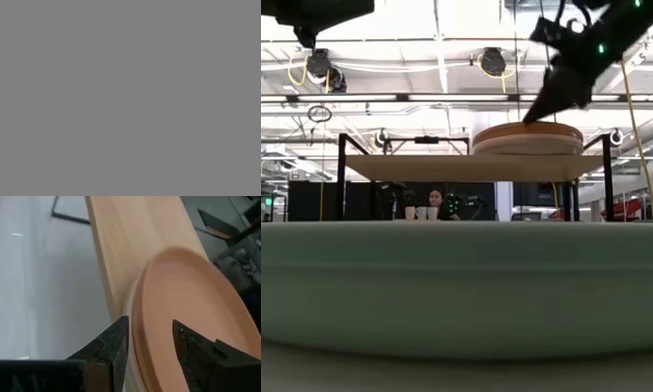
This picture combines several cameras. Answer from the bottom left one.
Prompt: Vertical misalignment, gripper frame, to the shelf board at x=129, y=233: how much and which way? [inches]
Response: 1.7 inches up in the tool frame.

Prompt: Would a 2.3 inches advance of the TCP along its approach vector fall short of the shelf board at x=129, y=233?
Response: yes

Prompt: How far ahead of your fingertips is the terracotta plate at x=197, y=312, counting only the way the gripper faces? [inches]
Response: I'd say 3.1 inches.

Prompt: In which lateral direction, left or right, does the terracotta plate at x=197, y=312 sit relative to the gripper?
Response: That's right.

